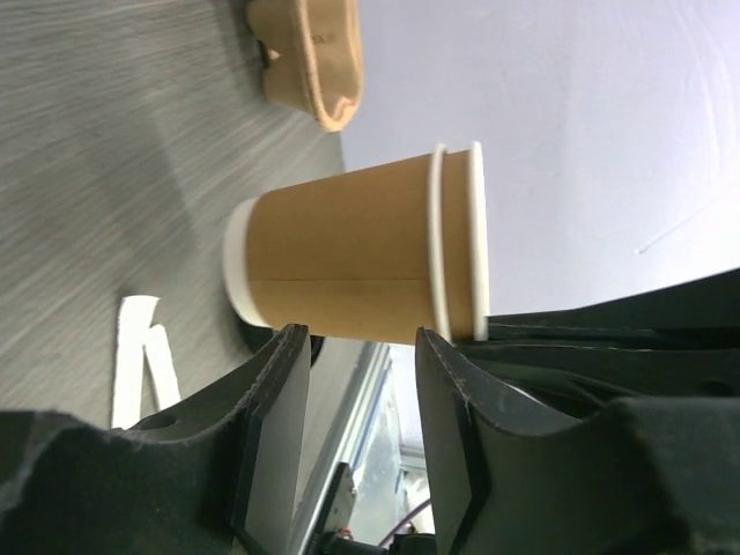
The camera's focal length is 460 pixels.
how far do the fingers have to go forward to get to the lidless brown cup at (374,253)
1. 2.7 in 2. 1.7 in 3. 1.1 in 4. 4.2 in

3

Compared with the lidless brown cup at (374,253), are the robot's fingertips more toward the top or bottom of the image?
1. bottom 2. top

1

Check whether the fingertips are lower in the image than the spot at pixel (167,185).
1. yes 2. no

1

